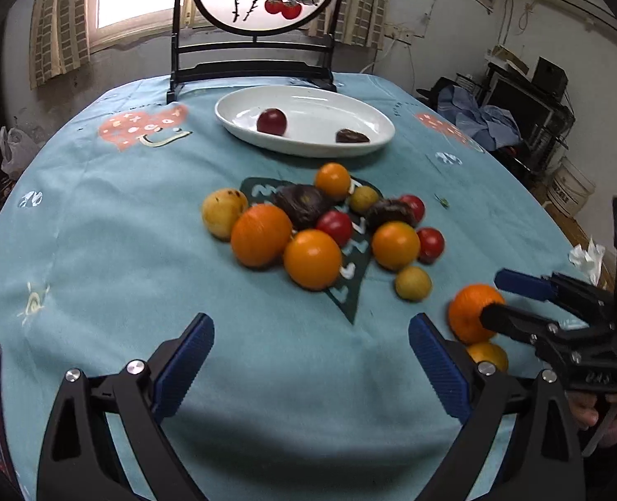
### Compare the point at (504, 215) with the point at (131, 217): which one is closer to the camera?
Going with the point at (131, 217).

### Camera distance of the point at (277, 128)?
Close to 269 mm.

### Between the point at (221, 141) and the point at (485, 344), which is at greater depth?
It's the point at (221, 141).

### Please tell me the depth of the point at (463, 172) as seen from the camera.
Around 318 mm.

